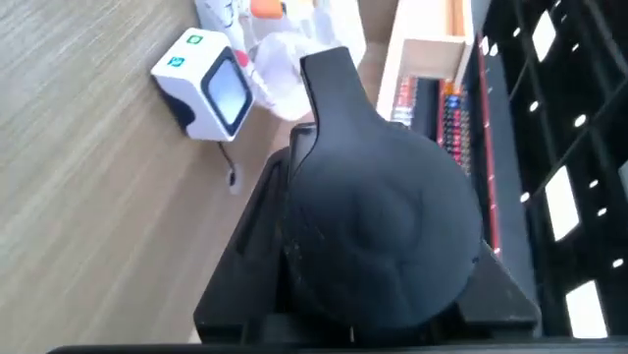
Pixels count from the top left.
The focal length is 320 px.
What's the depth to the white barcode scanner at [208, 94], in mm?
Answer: Estimated at 367 mm.
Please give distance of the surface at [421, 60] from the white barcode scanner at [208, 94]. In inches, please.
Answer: Best guess: 28.9 in.
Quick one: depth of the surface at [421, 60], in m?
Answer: About 0.913 m.
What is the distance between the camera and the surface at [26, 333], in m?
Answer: The surface at [26, 333] sits about 0.260 m away.
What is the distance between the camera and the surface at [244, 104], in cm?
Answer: 43.7 cm.
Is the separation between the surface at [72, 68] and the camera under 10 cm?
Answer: No.
